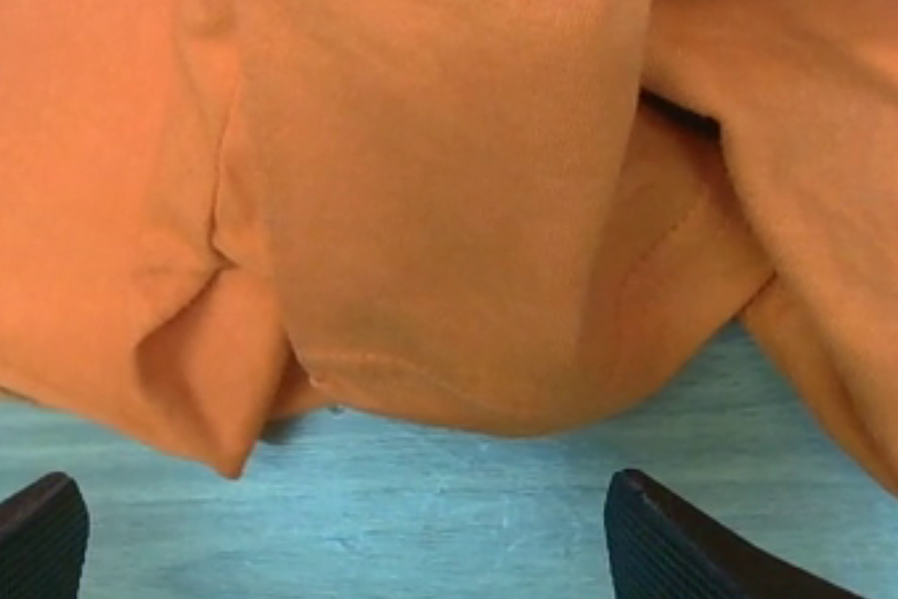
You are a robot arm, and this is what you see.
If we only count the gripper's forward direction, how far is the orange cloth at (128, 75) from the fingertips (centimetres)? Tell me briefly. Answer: About 10.2 centimetres.
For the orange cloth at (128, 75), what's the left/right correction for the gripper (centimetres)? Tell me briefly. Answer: Roughly 4.5 centimetres left.
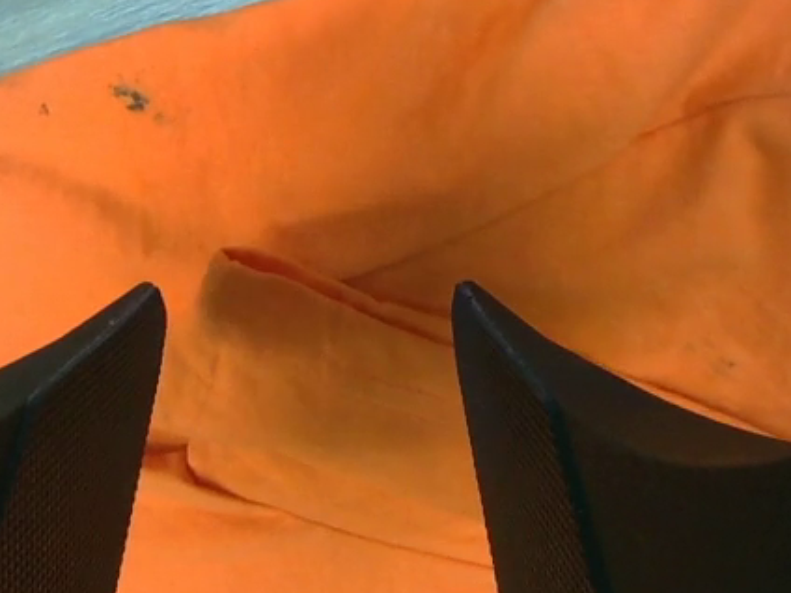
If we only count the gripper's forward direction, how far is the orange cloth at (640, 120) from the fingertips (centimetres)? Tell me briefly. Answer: About 2.1 centimetres.
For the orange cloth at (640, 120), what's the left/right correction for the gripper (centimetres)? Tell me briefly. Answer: Roughly 6.5 centimetres right.
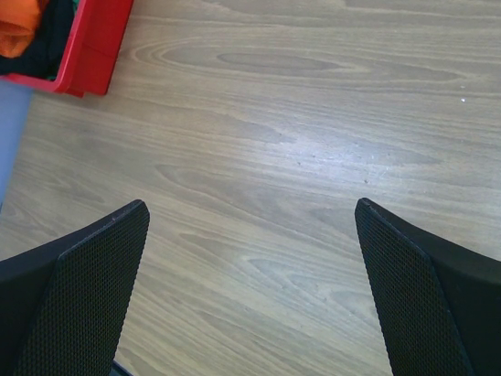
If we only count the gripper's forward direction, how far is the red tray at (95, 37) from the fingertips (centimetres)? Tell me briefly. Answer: About 36.1 centimetres.
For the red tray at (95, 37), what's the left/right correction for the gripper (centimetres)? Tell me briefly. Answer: Roughly 22.2 centimetres left.
